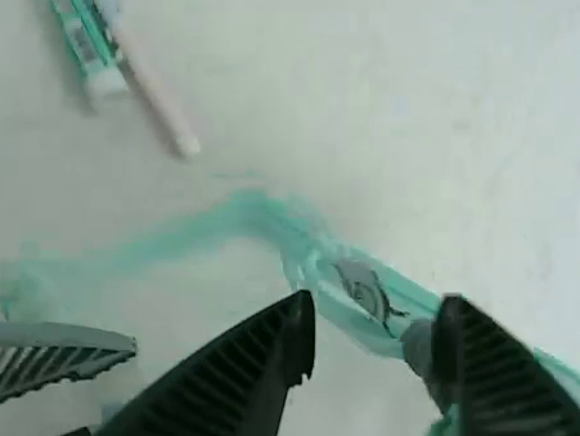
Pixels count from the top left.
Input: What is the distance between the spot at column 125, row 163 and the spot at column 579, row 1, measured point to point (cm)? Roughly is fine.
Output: roughly 26 centimetres
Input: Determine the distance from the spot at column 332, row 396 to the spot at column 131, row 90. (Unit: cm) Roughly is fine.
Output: roughly 19 centimetres
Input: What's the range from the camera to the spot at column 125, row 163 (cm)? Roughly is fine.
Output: roughly 30 centimetres
